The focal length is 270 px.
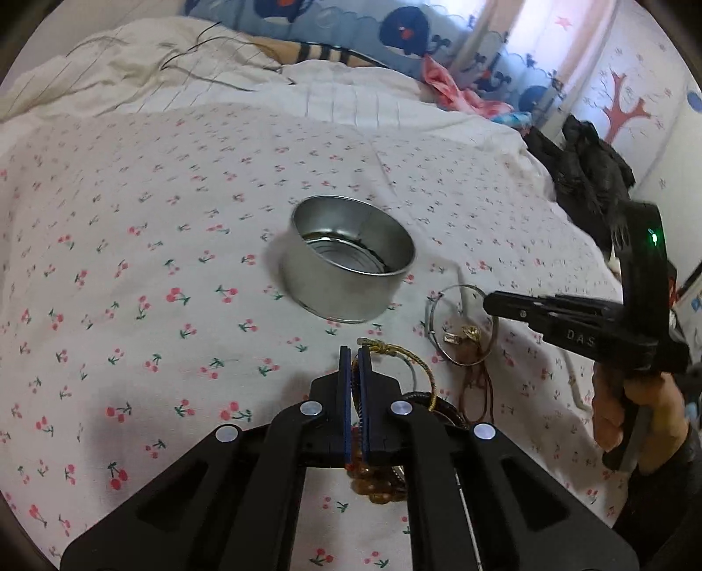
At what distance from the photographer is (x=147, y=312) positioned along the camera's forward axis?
14.7 centimetres

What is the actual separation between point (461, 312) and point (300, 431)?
0.684ft

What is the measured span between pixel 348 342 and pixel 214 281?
0.107m

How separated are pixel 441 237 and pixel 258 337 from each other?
0.234 meters

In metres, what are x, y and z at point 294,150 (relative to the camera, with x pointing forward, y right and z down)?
(0.338, -0.076, -0.189)

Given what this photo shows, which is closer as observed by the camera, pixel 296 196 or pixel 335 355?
pixel 335 355

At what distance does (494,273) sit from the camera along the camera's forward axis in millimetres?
289

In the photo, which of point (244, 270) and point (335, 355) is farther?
point (244, 270)

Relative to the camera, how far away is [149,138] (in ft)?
0.882

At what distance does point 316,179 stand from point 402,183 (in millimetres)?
126

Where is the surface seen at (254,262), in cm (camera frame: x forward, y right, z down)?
(20.8, -7.6, -2.0)

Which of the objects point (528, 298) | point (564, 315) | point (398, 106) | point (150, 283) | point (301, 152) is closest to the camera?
point (564, 315)

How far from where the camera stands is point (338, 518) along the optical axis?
11.1 cm

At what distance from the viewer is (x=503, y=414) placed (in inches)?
7.15

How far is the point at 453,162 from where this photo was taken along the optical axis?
0.479m

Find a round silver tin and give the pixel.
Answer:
(349, 259)

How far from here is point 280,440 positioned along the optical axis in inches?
2.42

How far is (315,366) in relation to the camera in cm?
16.7
